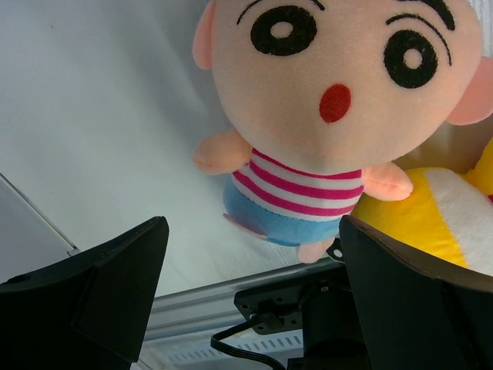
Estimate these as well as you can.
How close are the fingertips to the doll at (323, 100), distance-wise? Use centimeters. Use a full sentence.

Distance from the claw tips to the doll at (323, 100) is estimated at 6.8 centimeters.

